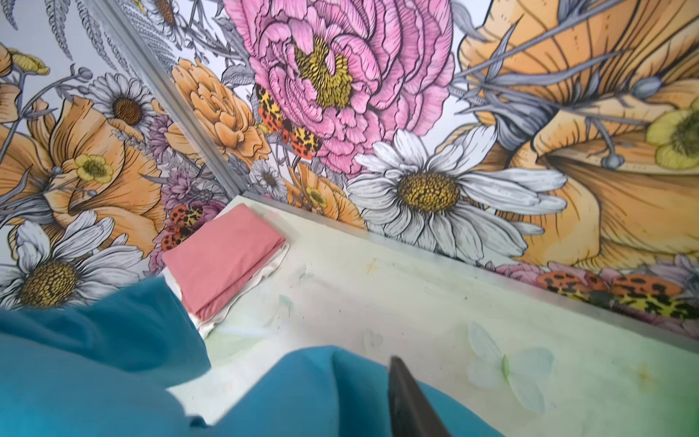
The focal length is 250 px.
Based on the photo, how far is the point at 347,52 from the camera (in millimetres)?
311

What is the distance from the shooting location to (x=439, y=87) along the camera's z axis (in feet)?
0.914

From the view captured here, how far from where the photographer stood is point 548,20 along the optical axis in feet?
0.652

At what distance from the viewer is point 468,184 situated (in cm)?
34.4

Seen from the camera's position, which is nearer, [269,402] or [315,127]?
[269,402]

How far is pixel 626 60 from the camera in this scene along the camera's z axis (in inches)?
7.52

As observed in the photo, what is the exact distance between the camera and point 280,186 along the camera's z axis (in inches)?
26.59

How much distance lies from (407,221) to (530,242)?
7.61 inches

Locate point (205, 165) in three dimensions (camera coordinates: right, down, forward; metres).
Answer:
(-0.411, -0.184, 0.735)

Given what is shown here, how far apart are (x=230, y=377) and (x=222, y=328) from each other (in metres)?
0.098

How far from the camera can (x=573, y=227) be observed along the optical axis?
30.3 centimetres

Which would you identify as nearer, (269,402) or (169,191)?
(269,402)

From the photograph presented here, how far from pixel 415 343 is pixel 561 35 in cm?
37.0

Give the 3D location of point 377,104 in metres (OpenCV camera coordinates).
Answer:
(0.048, -0.163, 0.337)

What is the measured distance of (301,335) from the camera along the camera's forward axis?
0.440 meters

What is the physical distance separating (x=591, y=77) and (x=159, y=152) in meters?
0.808

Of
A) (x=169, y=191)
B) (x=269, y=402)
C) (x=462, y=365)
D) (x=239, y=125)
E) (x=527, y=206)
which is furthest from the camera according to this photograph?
(x=169, y=191)

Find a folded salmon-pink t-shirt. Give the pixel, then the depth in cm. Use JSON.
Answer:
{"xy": [223, 260], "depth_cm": 54.0}
